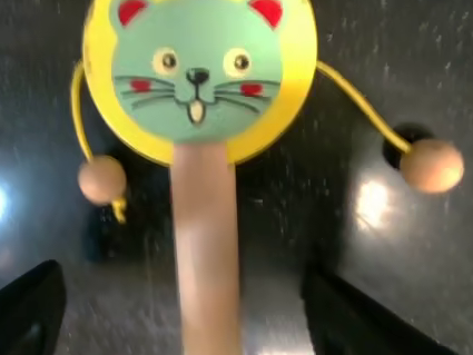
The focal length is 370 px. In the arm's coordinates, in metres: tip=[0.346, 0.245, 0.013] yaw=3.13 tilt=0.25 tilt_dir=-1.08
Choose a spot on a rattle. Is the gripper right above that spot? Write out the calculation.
Rattle: pixel (200, 60)
Where the gripper would land: (190, 270)
Offset right in the image ≈ 0.002 m
Offset up in the image ≈ 0.056 m
Image right, in the arm's axes = (cos(yaw), sin(yaw)) = (cos(3.13), sin(3.13)) = (-1.000, 0.012)
Image up, in the arm's axes = (-sin(yaw), cos(yaw)) = (-0.012, -1.000)
Move = offset right · image right + offset up · image up = 0.002 · (-1.000, 0.012) + 0.056 · (-0.012, -1.000) = (-0.003, -0.056) m
Target = tip + move = (0.346, 0.245) + (-0.003, -0.056) = (0.343, 0.189) m
Distance to move = √((-0.003)² + (-0.056)²) = 0.056 m
Lined up (within 0.02 m)? 0.056 ≥ 0.02, so no
